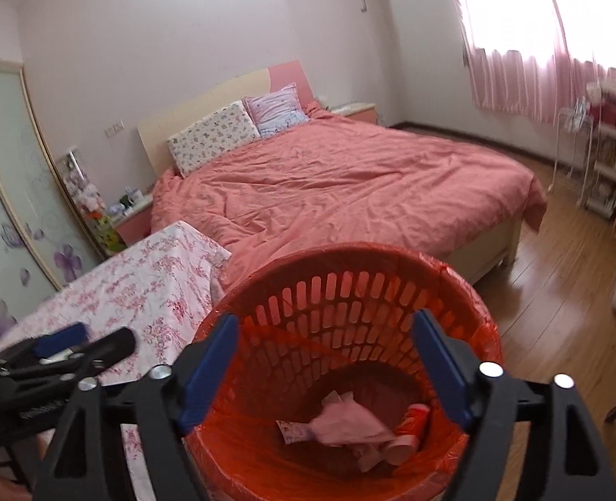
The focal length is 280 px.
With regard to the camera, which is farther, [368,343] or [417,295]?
[368,343]

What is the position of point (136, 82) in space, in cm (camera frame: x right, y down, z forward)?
(-139.9, -130.9, 161.8)

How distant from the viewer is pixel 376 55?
2286 millimetres

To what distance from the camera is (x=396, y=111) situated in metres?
2.686

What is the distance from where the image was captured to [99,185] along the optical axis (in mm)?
1830

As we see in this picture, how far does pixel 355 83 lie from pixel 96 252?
9.576ft

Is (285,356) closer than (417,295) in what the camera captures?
No

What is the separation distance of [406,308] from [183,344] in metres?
0.251

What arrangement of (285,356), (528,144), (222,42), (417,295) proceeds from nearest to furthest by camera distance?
(417,295)
(285,356)
(528,144)
(222,42)

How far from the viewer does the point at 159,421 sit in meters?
0.054

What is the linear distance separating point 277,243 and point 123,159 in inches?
75.94

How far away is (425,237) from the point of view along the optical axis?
0.647 metres

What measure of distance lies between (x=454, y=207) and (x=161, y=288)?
719 mm

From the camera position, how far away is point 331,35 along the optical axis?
203.9cm

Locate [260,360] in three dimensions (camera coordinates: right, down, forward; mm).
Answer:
(-58, 132, 316)

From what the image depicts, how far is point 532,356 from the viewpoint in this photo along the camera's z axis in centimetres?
67.3

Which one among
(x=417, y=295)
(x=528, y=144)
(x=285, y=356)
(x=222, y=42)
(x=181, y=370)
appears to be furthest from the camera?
(x=222, y=42)

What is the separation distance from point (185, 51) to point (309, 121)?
1.225 metres

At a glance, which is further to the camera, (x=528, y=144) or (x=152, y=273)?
(x=528, y=144)

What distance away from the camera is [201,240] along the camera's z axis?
0.521 metres

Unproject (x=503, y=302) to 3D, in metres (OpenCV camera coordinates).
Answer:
(0.759, 0.212, 0.887)

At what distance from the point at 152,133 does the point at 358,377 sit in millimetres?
2211

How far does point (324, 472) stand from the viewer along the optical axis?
0.286m
